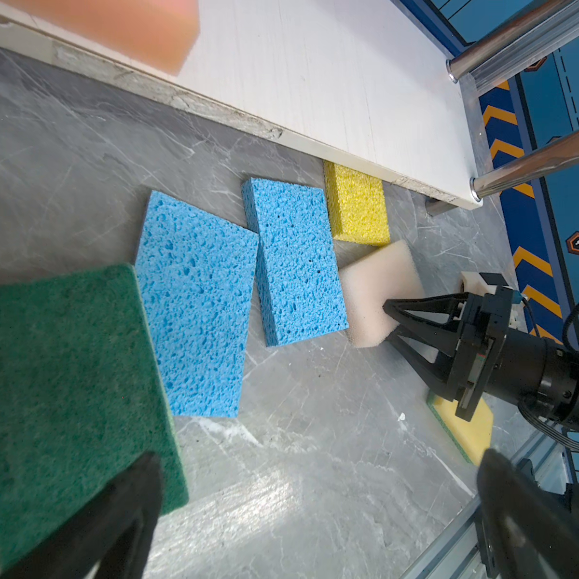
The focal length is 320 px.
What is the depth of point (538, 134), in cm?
71.0
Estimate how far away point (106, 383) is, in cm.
15.1
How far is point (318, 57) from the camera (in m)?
0.247
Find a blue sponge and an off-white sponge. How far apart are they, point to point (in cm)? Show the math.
Blue sponge: at (286, 210), depth ≈ 26.2 cm
Off-white sponge: at (379, 278), depth ≈ 31.3 cm
Difference in the image plane ≈ 9.9 cm
Depth difference = 31.3 − 26.2 = 5.1 cm
Straight-line distance = √(difference in the image plane² + depth difference²) = √(9.9² + 5.1²) = 11.1 cm
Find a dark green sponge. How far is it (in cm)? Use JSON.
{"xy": [58, 384], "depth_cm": 14.2}
